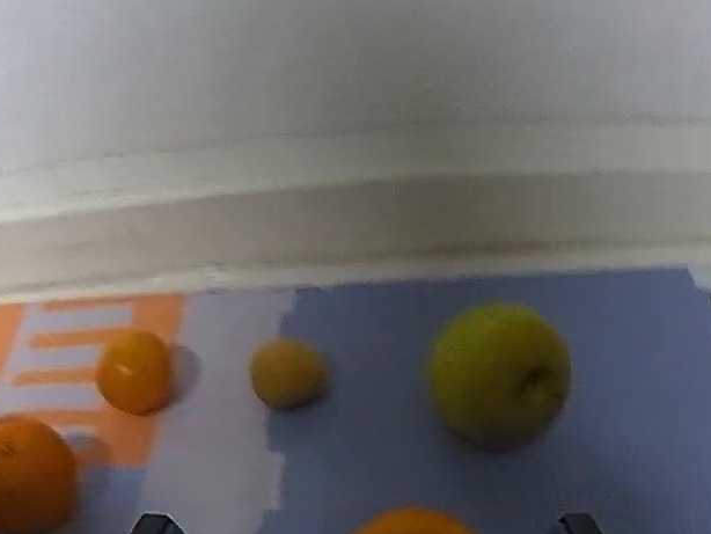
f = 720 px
Numbering the items starting from the image's right edge, which gets number 1, the small orange @ 138,365 or the green apple?
The green apple.
Suppose the small orange @ 138,365 stays put and the green apple gets nudged toward it. Seen from the camera, does the green apple slide left or right?
Left.
